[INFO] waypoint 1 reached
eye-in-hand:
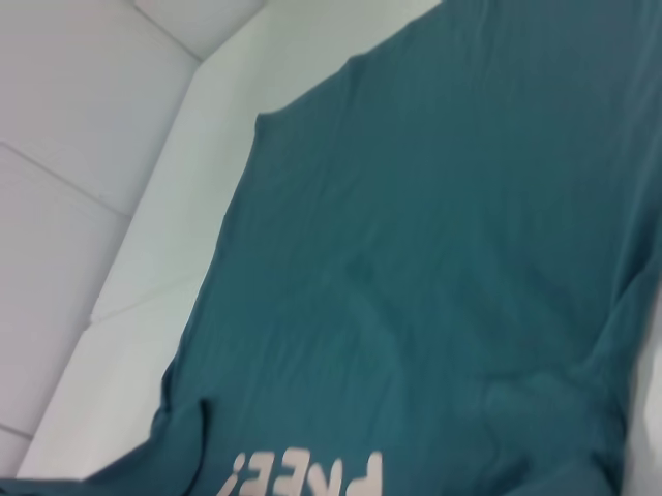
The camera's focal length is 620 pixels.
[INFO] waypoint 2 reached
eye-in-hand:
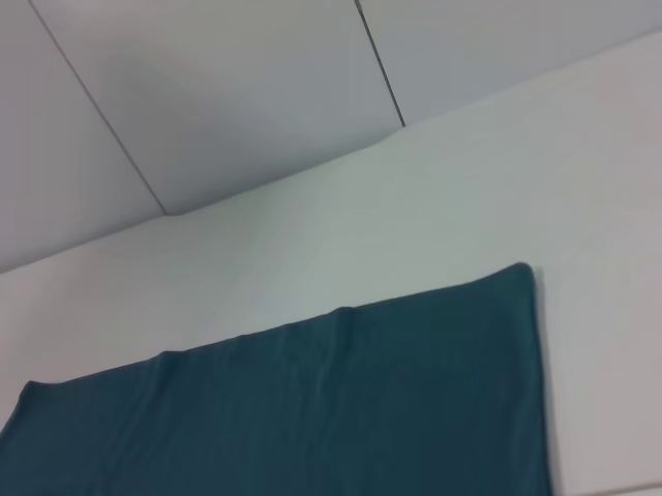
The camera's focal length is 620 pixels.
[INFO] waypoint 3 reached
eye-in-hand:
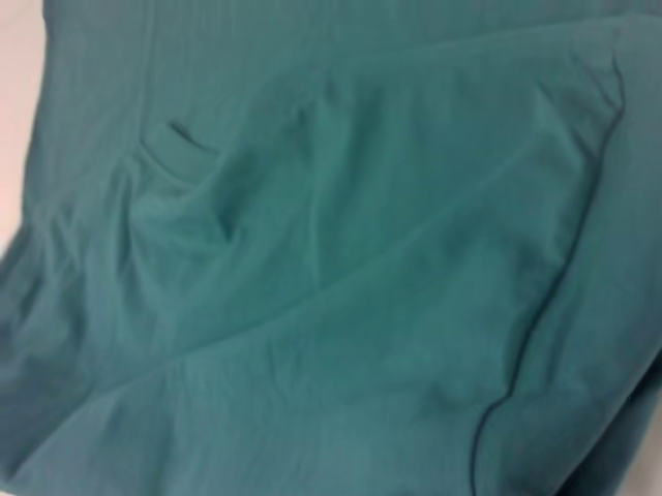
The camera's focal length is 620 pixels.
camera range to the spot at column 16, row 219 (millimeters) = 584
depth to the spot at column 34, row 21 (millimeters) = 653
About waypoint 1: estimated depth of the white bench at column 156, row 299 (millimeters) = 836
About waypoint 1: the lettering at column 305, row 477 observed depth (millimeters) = 439
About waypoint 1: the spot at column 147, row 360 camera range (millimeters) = 761
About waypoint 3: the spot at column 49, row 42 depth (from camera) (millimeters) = 607
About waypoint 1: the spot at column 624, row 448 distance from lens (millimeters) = 292
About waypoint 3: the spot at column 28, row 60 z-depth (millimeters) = 643
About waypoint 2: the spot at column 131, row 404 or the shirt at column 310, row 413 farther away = spot at column 131, row 404
